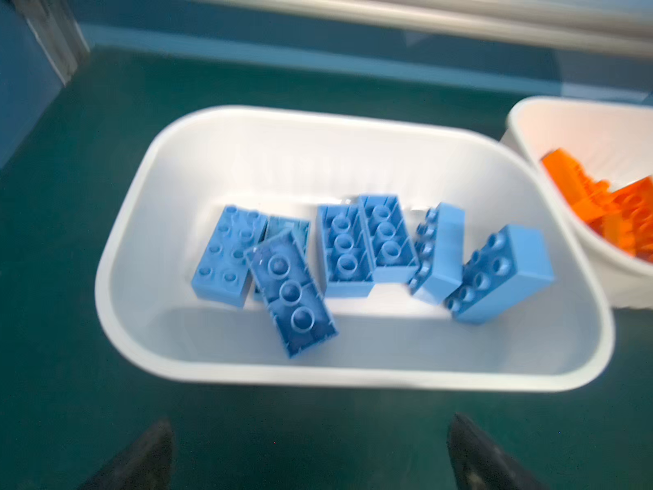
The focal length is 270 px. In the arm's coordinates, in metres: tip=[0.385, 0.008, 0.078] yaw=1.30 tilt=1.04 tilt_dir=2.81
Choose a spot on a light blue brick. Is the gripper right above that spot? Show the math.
Light blue brick: at (436, 279)
Spot straight below the gripper: (299, 427)
Error right in the picture ≈ 0.082 m
Error up in the picture ≈ 0.072 m
Picture right, in the arm's axes = (cos(yaw), sin(yaw)) = (cos(1.30), sin(1.30)) = (0.267, 0.964)
Picture up, in the arm's axes = (-sin(yaw), cos(yaw)) = (-0.964, 0.267)
Move = error right * picture right + error up * picture up = 0.082 * (0.267, 0.964) + 0.072 * (-0.964, 0.267) = (-0.048, 0.098) m
Goal = tip + move = (0.385, 0.008) + (-0.048, 0.098) = (0.337, 0.106) m
Distance to move = sqrt((-0.048)^2 + 0.098^2) = 0.109 m
Lined up (within 0.02 m)? 0.109 >= 0.02, so no
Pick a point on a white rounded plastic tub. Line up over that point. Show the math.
White rounded plastic tub: at (278, 162)
Spot straight below the gripper: (299, 427)
Error right in the picture ≈ -0.020 m
Error up in the picture ≈ 0.158 m
Picture right, in the arm's axes = (cos(yaw), sin(yaw)) = (cos(1.30), sin(1.30)) = (0.267, 0.964)
Picture up, in the arm's axes = (-sin(yaw), cos(yaw)) = (-0.964, 0.267)
Move = error right * picture right + error up * picture up = -0.020 * (0.267, 0.964) + 0.158 * (-0.964, 0.267) = (-0.158, 0.023) m
Goal = tip + move = (0.385, 0.008) + (-0.158, 0.023) = (0.227, 0.031) m
Distance to move = sqrt((-0.158)^2 + 0.023^2) = 0.160 m
Already lined up (within 0.02 m)? 0.160 >= 0.02, so no
